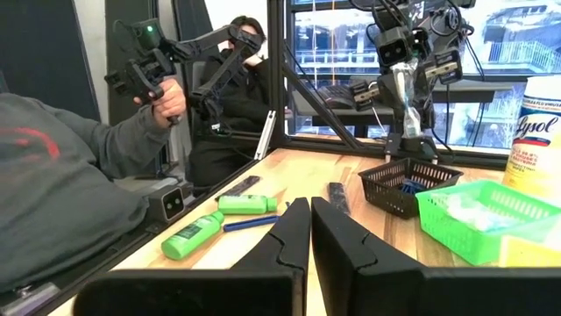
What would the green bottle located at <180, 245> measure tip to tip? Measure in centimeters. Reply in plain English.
It measures roughly 9.5 cm.
